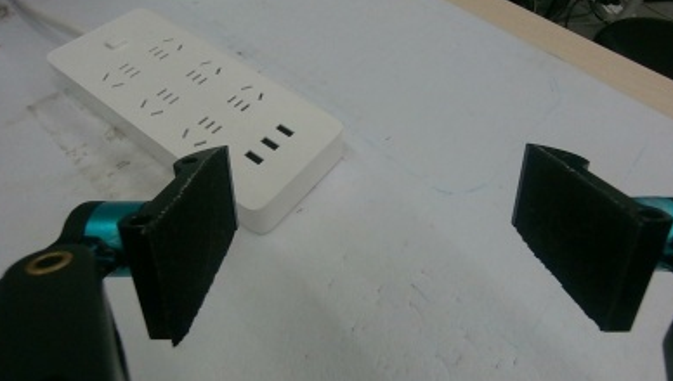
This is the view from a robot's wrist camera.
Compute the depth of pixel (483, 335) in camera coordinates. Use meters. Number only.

0.205

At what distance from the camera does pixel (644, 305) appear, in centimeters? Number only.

21.7

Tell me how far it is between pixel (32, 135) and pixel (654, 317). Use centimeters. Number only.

42.0

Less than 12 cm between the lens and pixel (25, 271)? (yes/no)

Yes.

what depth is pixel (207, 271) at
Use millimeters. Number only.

93

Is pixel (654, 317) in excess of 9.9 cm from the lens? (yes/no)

Yes.

